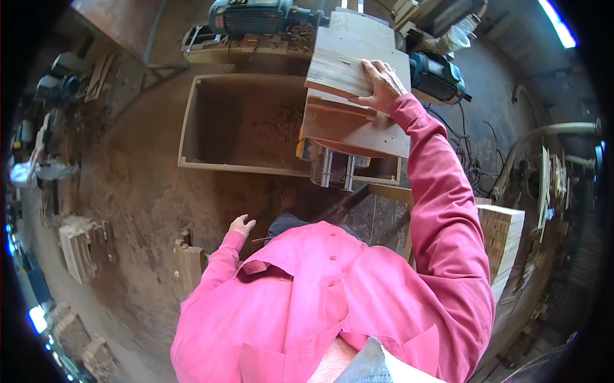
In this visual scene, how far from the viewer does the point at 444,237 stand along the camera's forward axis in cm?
25.9

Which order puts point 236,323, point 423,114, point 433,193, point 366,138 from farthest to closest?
1. point 366,138
2. point 423,114
3. point 433,193
4. point 236,323

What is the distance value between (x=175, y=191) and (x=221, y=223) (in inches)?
19.14

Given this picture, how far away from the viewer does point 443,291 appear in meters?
0.20

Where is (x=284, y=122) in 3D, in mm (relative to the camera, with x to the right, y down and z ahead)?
(-166, -504, 1334)

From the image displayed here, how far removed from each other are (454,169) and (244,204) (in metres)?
1.46

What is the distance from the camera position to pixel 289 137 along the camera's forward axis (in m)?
1.37

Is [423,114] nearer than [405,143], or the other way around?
[423,114]

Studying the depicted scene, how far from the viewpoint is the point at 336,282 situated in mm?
271

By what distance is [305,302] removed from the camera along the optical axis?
0.24 m

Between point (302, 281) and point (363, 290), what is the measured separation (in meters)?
0.09

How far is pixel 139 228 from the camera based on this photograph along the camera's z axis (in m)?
1.37

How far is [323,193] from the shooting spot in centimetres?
153.6

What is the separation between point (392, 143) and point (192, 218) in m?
1.59

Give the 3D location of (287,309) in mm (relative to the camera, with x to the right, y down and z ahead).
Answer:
(-27, 152, 223)

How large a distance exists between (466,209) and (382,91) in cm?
31.8

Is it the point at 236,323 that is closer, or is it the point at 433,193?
the point at 236,323

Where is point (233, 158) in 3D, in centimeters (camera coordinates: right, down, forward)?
(-49.7, -22.7, 123.8)

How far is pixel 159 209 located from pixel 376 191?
1.88 metres

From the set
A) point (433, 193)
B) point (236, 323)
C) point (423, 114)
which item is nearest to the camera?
point (236, 323)

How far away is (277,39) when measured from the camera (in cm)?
82.1

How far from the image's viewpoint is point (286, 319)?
0.678ft

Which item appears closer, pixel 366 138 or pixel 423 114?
pixel 423 114
